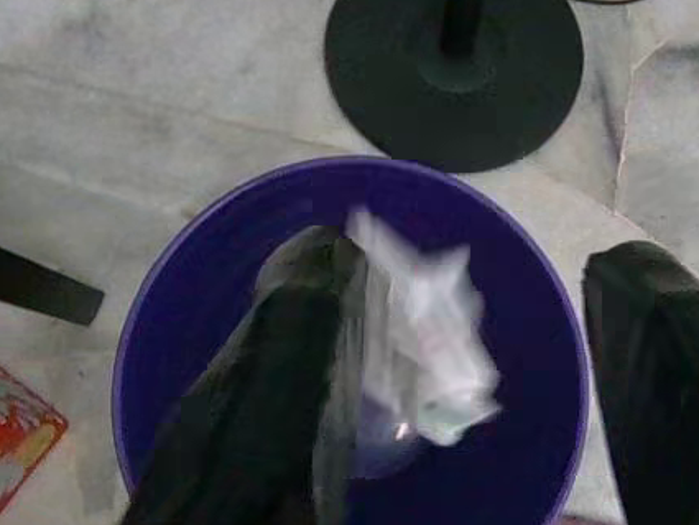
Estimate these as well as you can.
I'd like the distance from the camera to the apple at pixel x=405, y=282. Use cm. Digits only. not visible
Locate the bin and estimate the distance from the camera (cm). x=541, y=436, 41.8 cm
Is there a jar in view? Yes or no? no
